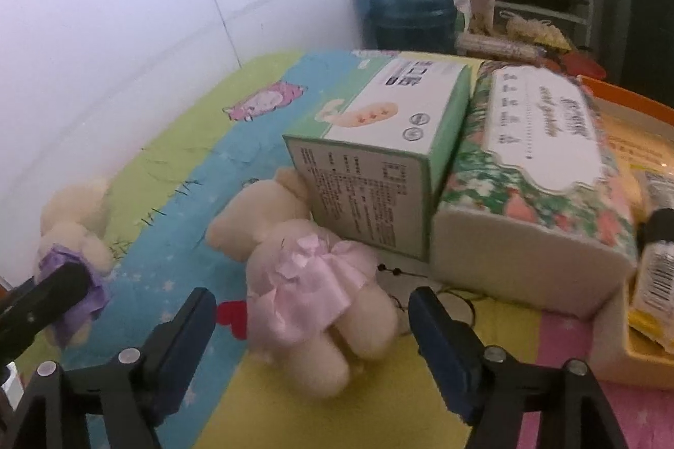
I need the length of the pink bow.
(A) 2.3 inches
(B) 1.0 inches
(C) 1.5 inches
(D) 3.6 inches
A
